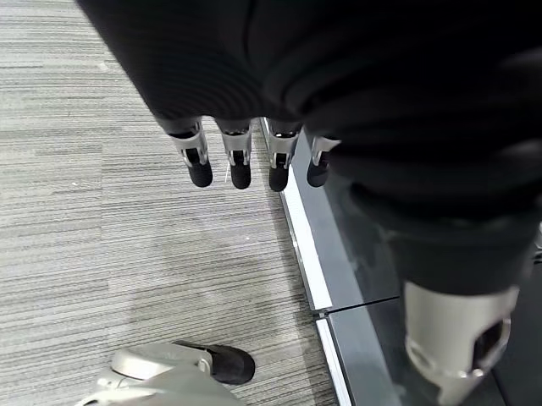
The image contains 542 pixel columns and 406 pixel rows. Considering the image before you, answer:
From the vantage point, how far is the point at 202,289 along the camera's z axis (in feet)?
1.951

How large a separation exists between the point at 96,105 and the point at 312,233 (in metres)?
0.690

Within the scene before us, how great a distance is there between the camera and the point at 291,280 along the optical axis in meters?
0.641

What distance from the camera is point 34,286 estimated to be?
21.17 inches

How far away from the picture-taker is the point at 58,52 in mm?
773

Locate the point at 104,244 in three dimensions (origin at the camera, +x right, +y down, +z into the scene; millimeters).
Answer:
(-385, 60, 594)

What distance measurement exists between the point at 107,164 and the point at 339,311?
647mm

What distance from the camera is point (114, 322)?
0.541m

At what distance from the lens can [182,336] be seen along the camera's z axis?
55.5 cm

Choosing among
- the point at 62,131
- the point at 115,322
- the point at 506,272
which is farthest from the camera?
the point at 62,131

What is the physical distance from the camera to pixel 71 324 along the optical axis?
0.526 metres

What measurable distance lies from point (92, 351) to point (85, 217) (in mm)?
288

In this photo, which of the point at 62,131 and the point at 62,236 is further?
the point at 62,131

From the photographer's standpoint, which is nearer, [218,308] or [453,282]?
[453,282]

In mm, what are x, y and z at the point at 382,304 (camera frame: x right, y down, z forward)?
(197, 163, 498)

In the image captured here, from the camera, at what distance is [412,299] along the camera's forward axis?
92 millimetres

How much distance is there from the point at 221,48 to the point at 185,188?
26.08 inches

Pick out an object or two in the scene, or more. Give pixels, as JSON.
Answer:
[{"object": "carpeted floor", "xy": [102, 212]}]
